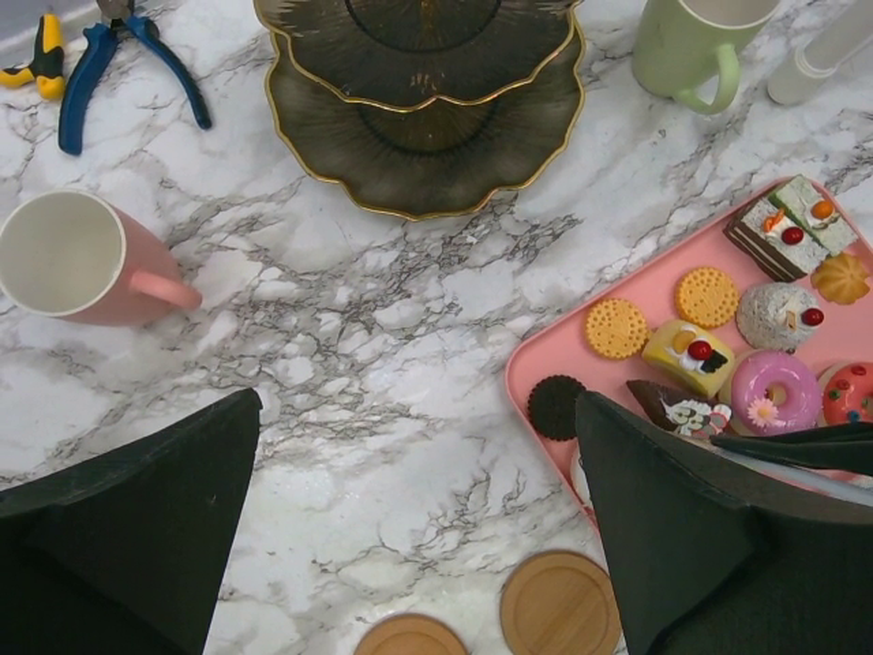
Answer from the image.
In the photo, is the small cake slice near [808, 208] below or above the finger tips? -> above
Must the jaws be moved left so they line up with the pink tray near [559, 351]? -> no
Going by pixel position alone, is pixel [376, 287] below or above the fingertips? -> above
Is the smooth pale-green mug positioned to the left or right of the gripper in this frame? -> right
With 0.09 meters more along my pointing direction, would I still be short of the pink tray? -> yes
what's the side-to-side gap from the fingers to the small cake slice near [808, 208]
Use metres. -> 0.280 meters to the right
